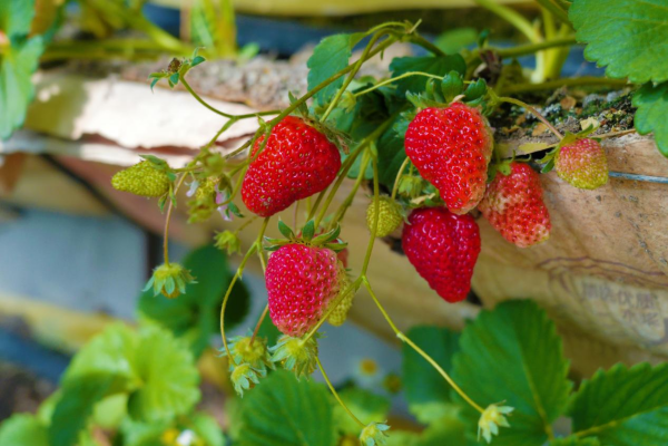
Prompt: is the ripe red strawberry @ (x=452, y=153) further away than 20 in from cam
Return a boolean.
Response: false

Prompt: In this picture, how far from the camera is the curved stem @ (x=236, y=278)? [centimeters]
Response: approximately 30.4 cm

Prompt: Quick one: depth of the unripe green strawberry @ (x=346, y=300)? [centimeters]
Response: approximately 30.7 cm

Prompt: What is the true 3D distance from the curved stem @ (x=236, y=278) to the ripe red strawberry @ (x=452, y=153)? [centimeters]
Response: approximately 8.7 cm

